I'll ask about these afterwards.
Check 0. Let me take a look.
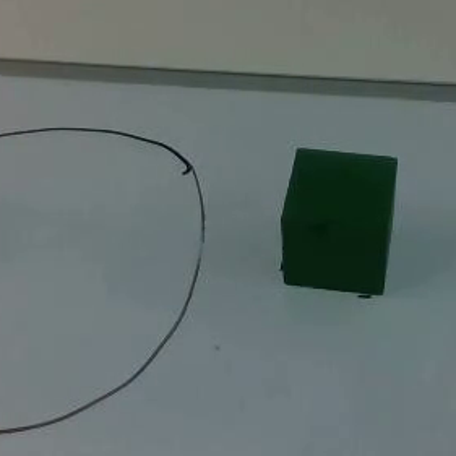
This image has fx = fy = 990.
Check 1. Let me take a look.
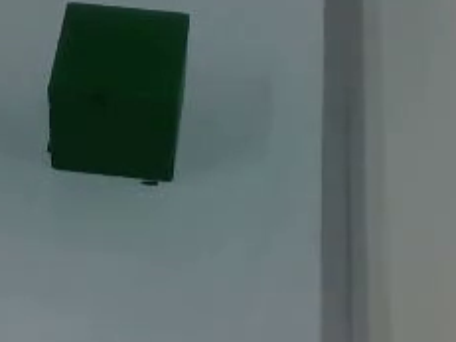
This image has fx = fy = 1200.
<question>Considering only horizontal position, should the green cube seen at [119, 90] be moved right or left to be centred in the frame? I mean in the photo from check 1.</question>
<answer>Right</answer>
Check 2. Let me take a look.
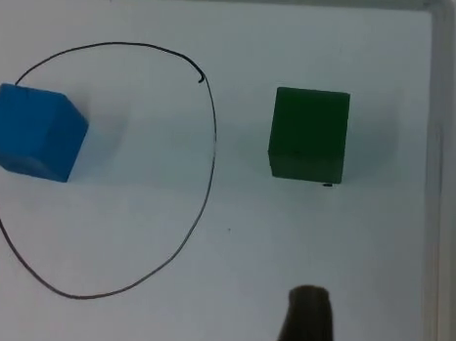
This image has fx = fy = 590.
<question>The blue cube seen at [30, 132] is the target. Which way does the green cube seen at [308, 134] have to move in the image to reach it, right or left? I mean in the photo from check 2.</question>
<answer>Left</answer>
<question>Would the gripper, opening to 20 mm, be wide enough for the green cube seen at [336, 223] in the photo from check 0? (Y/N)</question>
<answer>N</answer>
